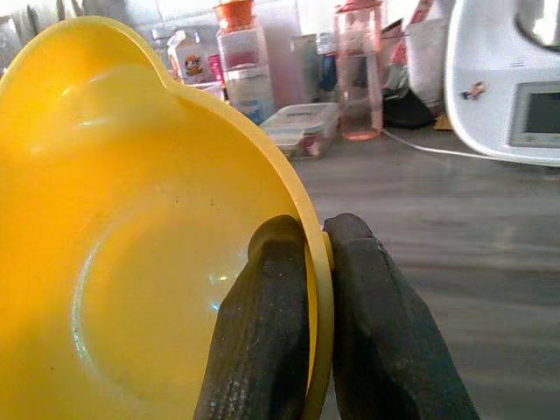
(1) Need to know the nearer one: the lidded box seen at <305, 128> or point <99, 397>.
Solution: Point <99, 397>
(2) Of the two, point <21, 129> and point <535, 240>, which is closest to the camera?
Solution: Point <21, 129>
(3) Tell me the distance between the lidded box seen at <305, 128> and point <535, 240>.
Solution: 32.2 cm
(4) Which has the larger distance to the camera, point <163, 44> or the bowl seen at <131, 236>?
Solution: Point <163, 44>
